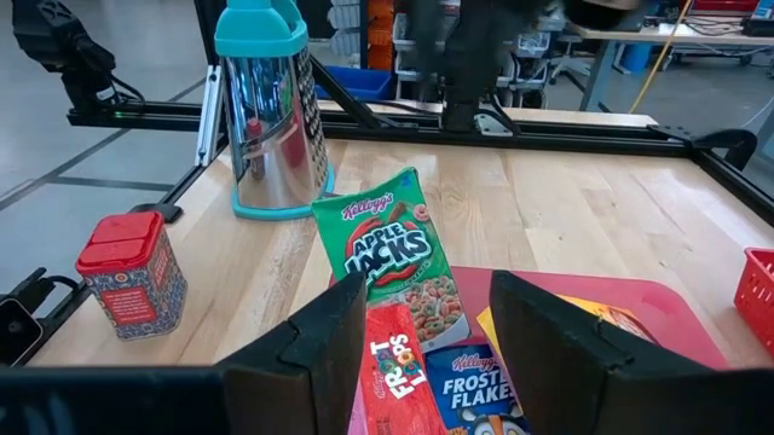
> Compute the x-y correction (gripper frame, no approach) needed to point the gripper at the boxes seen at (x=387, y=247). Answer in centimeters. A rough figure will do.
left: 1, down: 5
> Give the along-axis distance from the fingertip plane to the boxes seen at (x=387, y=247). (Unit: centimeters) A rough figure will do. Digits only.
14
